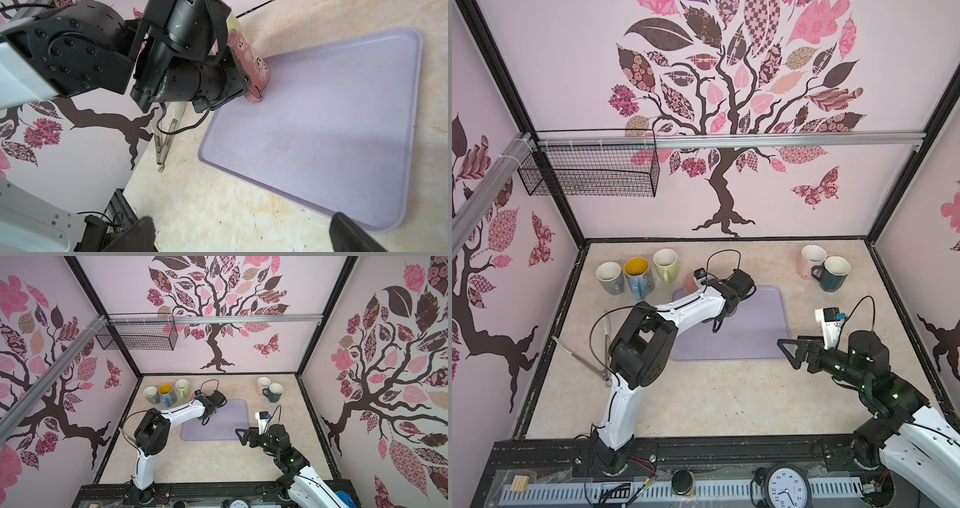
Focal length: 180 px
(1) to get to the pink mug at [250, 57], which way does the gripper go and how far on each axis
Reply in plain English.
Solution: Using the gripper's own axes, the move from the fingertips to the pink mug at [250, 57] is 1.3 centimeters right, 3.4 centimeters up and 30.0 centimeters forward.
(2) Which way, and how far, should the hand shift sideways to be centered on the lavender tray at [327, 134]? Reply in plain English.
Solution: The off-center distance of the lavender tray at [327, 134] from the gripper centerline is 12.8 centimeters right.
(3) If the gripper moves 13 centimeters in the direction it points, is it still short of the lavender tray at [327, 134], or not? True or false?
Solution: True.
